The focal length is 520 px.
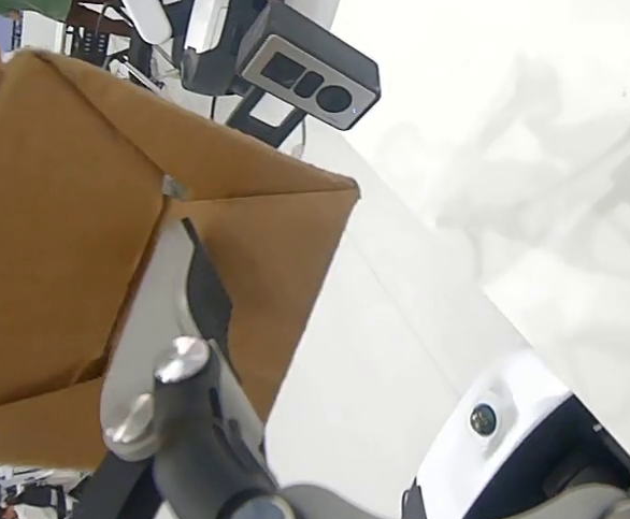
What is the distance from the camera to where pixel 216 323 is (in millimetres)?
114

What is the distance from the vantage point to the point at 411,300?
5.269ft

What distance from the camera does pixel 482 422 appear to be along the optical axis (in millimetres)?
787

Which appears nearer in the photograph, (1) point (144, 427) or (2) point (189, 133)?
(1) point (144, 427)

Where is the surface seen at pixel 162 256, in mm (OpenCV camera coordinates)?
(-30, -1, 118)

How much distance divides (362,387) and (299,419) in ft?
1.739

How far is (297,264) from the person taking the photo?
151 millimetres

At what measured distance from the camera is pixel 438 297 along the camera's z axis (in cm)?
148.4

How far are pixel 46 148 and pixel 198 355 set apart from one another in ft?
0.188

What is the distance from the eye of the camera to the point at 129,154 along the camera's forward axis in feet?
0.406

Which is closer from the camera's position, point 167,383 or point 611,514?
point 611,514

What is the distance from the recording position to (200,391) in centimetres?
8.6

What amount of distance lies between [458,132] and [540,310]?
0.172 metres

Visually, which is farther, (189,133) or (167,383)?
(189,133)

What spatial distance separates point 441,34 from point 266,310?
1.308 ft

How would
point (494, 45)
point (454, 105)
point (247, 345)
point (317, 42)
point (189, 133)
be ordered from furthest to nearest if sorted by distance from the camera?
point (454, 105)
point (494, 45)
point (317, 42)
point (247, 345)
point (189, 133)

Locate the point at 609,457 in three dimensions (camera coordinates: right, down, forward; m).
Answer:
(0.406, 0.280, 0.678)

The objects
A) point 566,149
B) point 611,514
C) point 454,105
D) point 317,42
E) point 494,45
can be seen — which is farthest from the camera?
point 454,105

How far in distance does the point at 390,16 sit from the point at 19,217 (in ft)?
1.647

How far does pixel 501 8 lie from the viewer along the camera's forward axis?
0.391 metres

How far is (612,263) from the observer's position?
311 millimetres

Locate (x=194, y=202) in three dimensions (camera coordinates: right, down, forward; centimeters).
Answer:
(-2.8, -1.4, 13.4)

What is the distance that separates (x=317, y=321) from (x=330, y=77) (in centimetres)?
191.4
